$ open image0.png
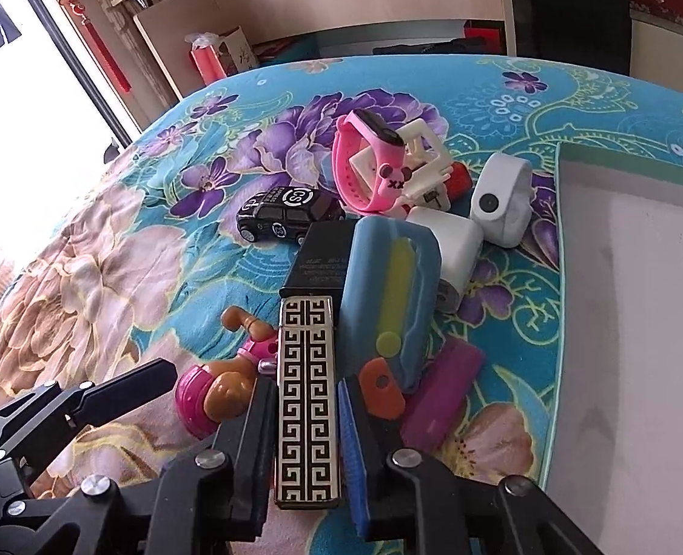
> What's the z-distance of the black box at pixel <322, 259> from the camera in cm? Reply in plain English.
About 17cm.
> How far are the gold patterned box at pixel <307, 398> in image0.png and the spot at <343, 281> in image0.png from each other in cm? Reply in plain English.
Approximately 5cm.
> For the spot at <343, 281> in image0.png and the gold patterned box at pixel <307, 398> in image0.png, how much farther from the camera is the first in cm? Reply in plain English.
By about 4cm.
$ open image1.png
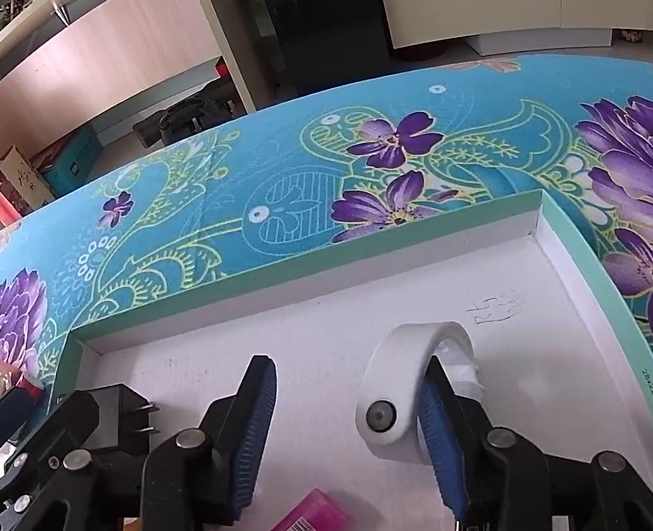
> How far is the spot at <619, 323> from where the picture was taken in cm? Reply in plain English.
I'd say 12cm.
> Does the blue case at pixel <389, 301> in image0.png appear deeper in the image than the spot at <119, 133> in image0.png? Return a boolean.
false
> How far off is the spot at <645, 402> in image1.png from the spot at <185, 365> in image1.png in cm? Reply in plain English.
About 23cm apart.
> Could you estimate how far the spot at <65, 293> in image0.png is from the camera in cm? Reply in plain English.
The spot at <65, 293> in image0.png sits about 26cm away.
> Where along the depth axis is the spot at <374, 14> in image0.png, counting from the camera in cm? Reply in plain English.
The spot at <374, 14> in image0.png sits about 120cm away.
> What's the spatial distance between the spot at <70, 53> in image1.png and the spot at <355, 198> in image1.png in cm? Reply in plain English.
Approximately 148cm.
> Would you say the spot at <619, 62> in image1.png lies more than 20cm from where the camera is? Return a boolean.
true
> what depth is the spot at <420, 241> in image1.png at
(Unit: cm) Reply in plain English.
I'd estimate 19cm.
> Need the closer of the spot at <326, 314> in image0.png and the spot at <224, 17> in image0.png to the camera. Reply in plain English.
the spot at <326, 314> in image0.png
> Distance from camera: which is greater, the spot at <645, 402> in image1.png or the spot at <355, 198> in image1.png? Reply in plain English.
It's the spot at <355, 198> in image1.png.
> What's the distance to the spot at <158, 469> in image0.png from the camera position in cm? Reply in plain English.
About 16cm.
